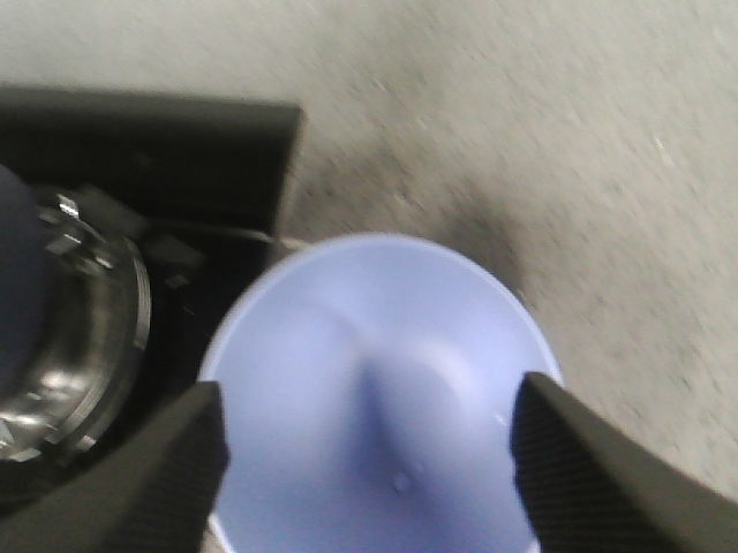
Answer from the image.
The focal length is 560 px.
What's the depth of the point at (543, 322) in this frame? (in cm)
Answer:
Around 28.7 cm
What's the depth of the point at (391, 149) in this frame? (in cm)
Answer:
Around 33.7 cm
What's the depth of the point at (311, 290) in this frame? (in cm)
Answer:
Around 26.2 cm
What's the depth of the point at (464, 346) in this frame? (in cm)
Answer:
Around 26.6 cm
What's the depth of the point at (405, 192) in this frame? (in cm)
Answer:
Around 32.7 cm
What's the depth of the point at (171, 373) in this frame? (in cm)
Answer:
Around 32.3 cm
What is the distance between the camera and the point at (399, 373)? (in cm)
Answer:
Around 28.2 cm
